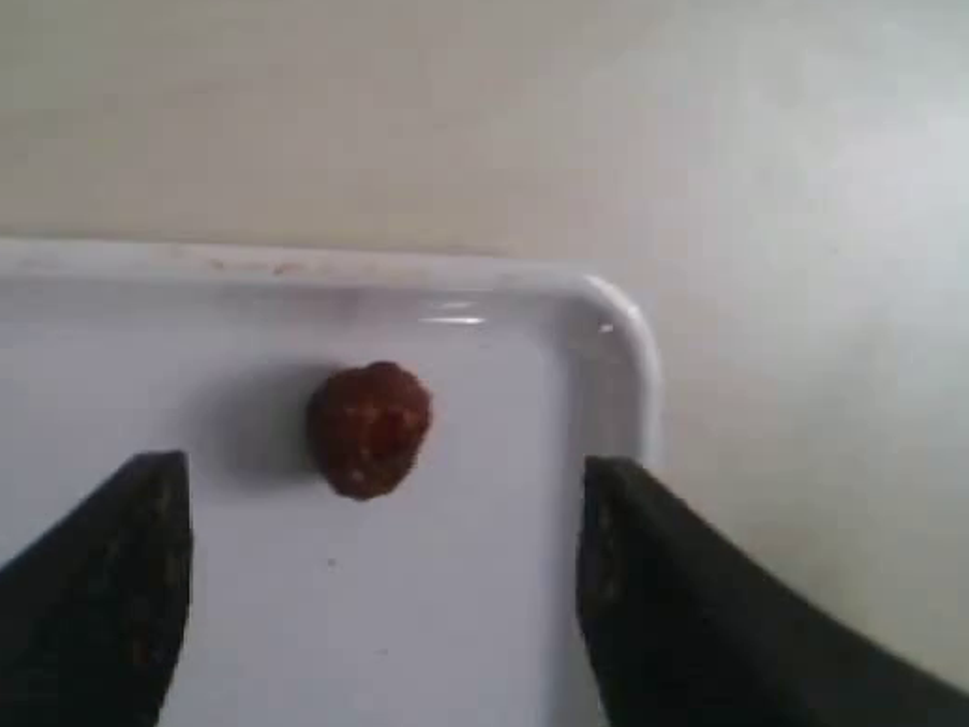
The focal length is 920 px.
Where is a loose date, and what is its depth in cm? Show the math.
Location: (372, 428)
Opposite edges: (369, 364), (369, 499)
Size in pixels = 499 - 364 = 135 px
Actual size ≈ 2.6 cm
Depth = focal length · actual size / size in pixels = 920 · 2.6 / 135 = 17.7 cm
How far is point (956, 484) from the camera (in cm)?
27.8
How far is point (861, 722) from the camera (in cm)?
6.4
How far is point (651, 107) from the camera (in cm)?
21.8
